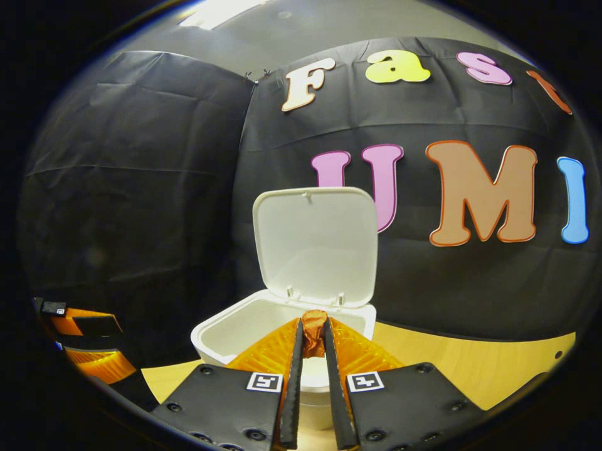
Input: Need depth of the pop can at (x=312, y=333) from the camera.
Output: Around 4.7in
Input: The spot at pixel (x=423, y=175) and the spot at pixel (x=298, y=248): which of them is farther from the lens?
Output: The spot at pixel (x=423, y=175)
Input: In three-dimensional space, how far apart are the pop can at (x=312, y=333) and the spot at pixel (x=316, y=136)?
Output: Around 30.4in
Input: Say which is nearer to the lens: the spot at pixel (x=328, y=270) or the spot at pixel (x=316, y=136).
Output: The spot at pixel (x=328, y=270)
Input: Compared with the spot at pixel (x=211, y=210), is the spot at pixel (x=406, y=166) closer to the camera? Yes or no?
Output: Yes
